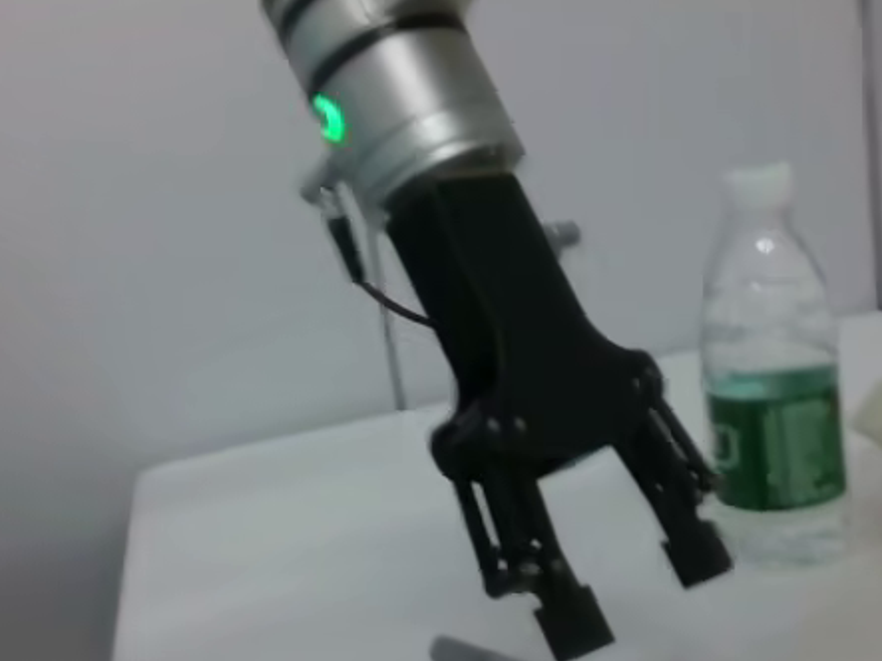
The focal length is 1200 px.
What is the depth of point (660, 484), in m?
0.417
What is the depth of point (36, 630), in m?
0.884
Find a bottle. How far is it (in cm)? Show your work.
Position in the image: (769, 327)
Edge pixels: (759, 169), (782, 563)
Span in pixels = sqrt((782 - 759)^2 + (563 - 169)^2) = 395 px
Physical span: about 17.3 cm
Depth = focal length * physical span / span in pixels = 1200 * 17.3 / 395 = 52.6 cm
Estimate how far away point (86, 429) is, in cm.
86.3
